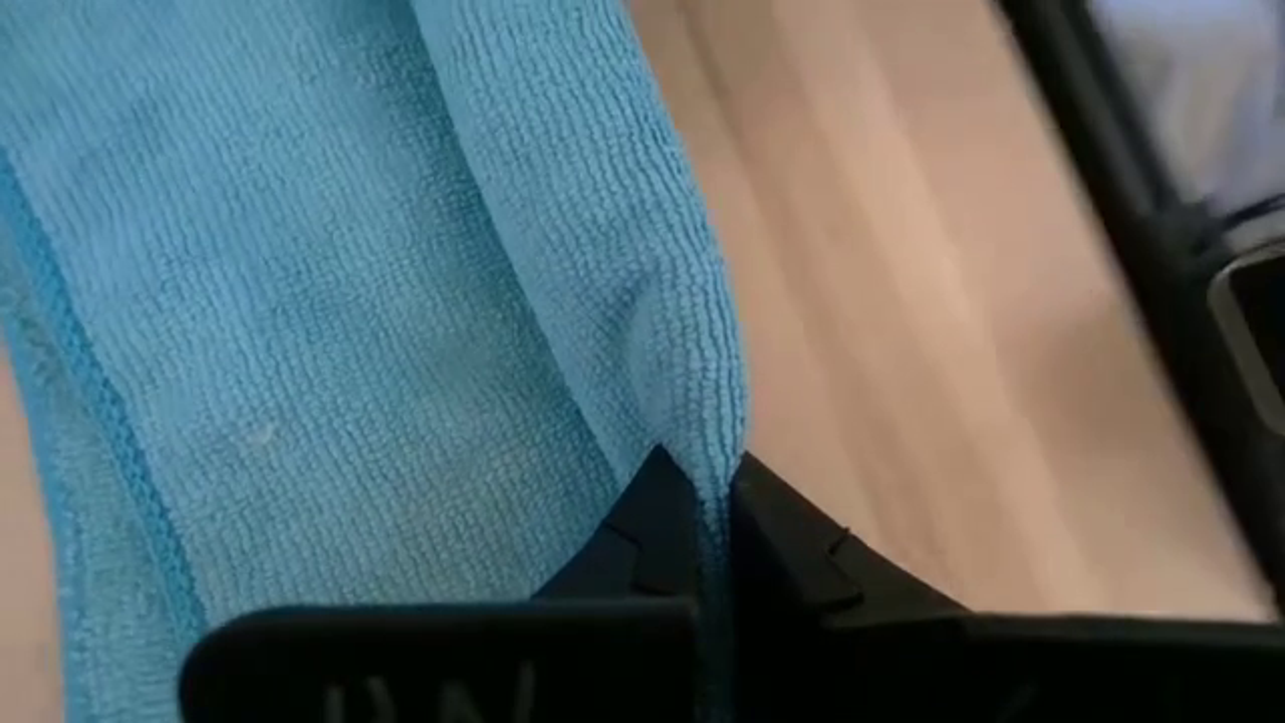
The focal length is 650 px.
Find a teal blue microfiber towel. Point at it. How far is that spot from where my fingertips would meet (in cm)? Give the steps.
Where the fingertips would meet: at (708, 482), depth ≈ 11.0 cm
Teal blue microfiber towel: at (368, 302), depth ≈ 12.3 cm
Ahead = object depth - fingertip depth = 12.3 - 11.0 = 1.3 cm
Right of the fingertips ≈ -6.3 cm
Down from the fingertips ≈ -3.2 cm
Total distance = √(ahead² + right² + down²) = √(1.3² + (-6.3)² + (-3.2)²) = 7.2 cm
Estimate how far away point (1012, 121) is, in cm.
17.6
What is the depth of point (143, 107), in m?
0.12
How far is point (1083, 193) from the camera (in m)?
0.18
